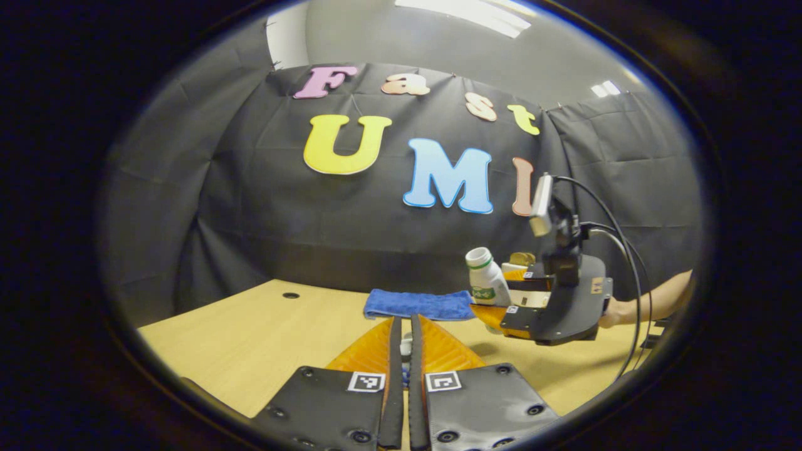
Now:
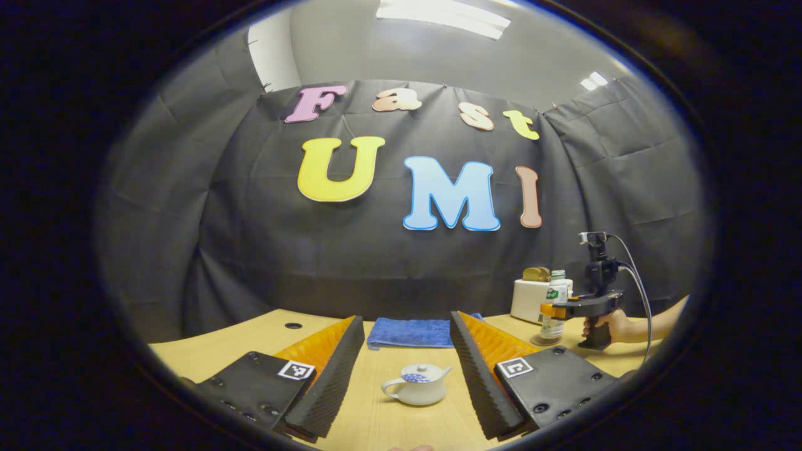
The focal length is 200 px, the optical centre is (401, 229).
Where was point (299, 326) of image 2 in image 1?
[296, 295]
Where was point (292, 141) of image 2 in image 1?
[300, 116]
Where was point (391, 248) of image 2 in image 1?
[389, 222]
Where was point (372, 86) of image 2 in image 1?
[382, 70]
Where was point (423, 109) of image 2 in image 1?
[430, 95]
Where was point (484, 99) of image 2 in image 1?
[491, 91]
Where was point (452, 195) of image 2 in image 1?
[451, 177]
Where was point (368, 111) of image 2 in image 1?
[377, 92]
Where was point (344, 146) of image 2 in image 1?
[352, 124]
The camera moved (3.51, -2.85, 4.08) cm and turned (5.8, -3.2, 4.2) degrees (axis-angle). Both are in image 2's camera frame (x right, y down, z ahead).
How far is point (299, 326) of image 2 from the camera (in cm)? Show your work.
Match in image 1: (296, 295)
Lens distortion: too large to triangulate
Depth ≈ 53.6 cm
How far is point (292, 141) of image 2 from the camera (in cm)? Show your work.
Match in image 1: (300, 116)
Lens distortion: too large to triangulate
Depth ≈ 76.4 cm
